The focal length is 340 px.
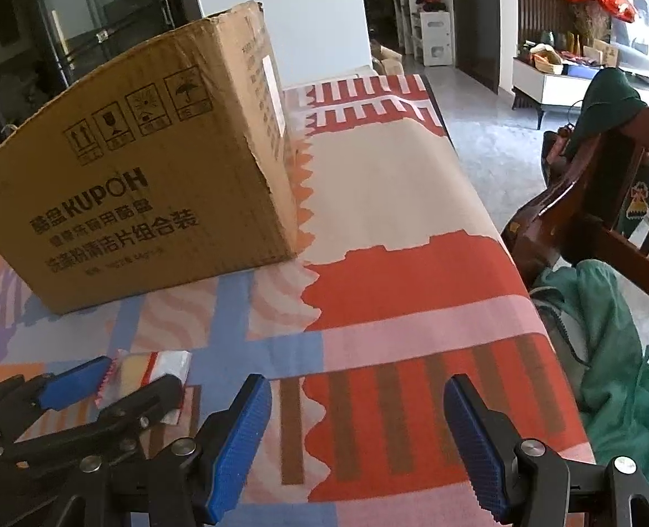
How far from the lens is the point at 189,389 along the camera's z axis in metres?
0.166

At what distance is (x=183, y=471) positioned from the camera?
0.065 metres

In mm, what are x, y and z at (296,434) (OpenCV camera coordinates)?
(-14, 76, 139)

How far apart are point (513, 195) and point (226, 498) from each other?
1.577m

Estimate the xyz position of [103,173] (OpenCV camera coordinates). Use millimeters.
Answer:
(-118, -49, 151)

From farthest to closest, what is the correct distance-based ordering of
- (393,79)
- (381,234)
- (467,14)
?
(467,14), (393,79), (381,234)

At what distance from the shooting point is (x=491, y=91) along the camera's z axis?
2.275 meters

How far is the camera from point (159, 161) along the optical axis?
0.152m

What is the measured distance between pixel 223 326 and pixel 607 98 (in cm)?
41.9

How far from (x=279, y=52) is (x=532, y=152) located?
1386mm

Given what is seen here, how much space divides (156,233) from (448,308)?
170mm

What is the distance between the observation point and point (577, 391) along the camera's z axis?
25.3 cm

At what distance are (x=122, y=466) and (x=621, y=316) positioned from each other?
1.219ft

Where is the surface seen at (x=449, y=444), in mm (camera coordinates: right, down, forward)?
(51, 75, 121)

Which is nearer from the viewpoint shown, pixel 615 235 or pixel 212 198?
pixel 212 198

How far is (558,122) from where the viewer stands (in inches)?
67.76

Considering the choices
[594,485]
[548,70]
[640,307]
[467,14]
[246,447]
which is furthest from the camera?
[467,14]

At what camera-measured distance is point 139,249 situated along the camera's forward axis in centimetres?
19.4

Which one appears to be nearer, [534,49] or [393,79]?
[393,79]

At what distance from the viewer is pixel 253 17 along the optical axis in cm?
17.2

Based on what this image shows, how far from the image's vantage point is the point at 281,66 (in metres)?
1.195

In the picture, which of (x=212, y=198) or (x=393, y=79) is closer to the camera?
(x=212, y=198)

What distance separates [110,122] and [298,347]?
149 mm
